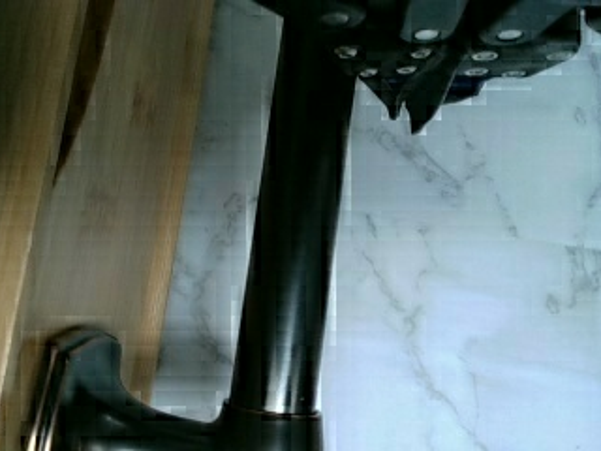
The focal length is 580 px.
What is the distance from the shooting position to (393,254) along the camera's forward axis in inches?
8.98

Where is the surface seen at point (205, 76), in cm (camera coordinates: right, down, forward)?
(-3.8, -6.0, 23.2)

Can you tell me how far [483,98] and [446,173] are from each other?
0.116 feet

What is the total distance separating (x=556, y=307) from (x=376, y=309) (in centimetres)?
7.0

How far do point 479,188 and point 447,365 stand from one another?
0.231 ft

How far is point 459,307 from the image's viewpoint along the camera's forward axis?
22.6cm

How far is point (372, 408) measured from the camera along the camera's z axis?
219 millimetres

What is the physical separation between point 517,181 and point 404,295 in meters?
0.07

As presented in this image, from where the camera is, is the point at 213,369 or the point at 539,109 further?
the point at 539,109

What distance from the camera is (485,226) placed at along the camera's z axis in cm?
23.1

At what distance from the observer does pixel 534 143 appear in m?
0.24

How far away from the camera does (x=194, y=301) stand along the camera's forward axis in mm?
218

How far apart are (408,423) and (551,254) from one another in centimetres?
8.6

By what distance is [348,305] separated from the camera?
0.738ft

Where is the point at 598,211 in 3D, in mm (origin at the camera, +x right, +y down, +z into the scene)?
(118, -6, 232)

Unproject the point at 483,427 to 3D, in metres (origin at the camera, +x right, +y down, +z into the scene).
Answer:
(0.069, 0.076, 0.220)

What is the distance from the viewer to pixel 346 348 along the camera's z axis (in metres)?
0.22

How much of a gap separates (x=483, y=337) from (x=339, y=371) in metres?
0.06

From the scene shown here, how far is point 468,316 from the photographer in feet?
0.74
